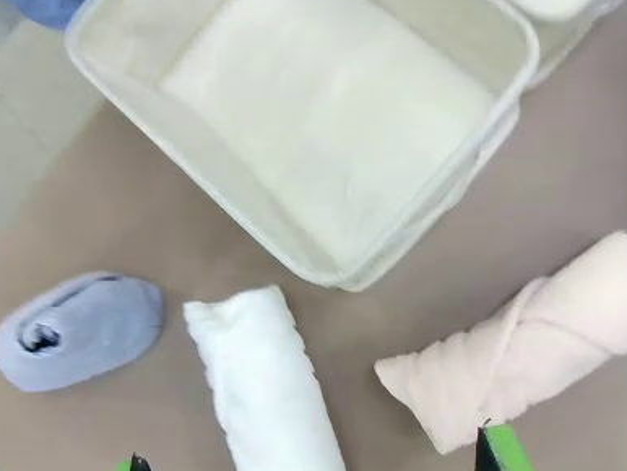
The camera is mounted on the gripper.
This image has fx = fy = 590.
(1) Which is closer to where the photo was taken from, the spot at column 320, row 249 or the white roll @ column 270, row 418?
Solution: the white roll @ column 270, row 418
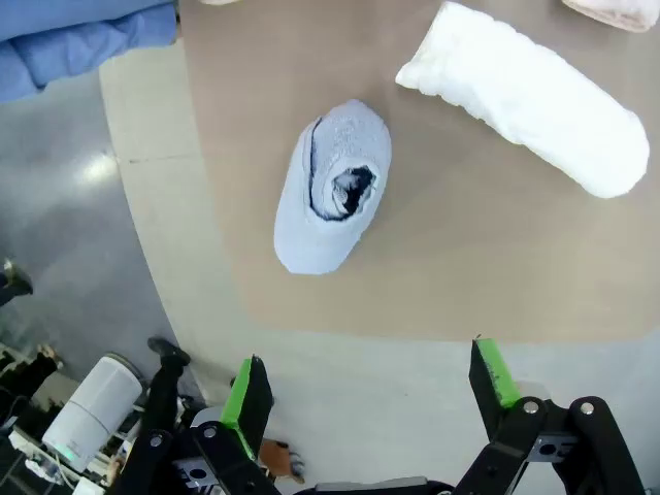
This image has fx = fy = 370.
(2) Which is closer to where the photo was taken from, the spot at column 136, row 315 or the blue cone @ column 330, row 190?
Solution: the blue cone @ column 330, row 190
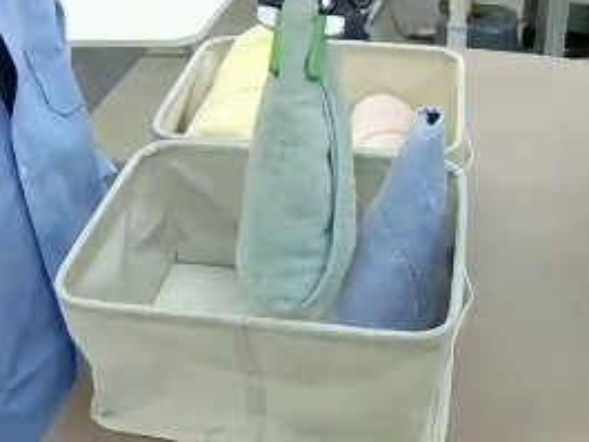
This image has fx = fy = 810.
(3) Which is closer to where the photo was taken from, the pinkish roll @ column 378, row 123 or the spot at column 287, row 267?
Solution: the spot at column 287, row 267
